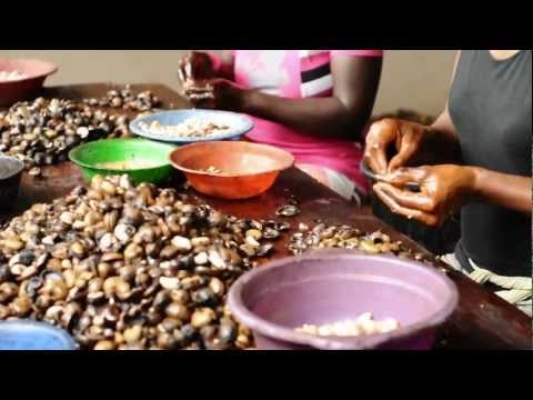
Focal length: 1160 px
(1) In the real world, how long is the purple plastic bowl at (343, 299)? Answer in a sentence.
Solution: That's around 0.3 m.
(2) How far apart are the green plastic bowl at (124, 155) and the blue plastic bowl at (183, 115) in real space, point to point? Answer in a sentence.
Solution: It comes to 0.3 m.
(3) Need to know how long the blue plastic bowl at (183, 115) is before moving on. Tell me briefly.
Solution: around 0.3 m
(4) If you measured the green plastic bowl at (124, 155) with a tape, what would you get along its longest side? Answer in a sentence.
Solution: I'd put the green plastic bowl at (124, 155) at 0.2 m.
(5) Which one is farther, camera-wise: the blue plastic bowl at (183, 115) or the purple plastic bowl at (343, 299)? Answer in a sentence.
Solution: The blue plastic bowl is the farther one.
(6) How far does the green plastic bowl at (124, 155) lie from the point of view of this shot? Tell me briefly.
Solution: Close to 2.3 m.
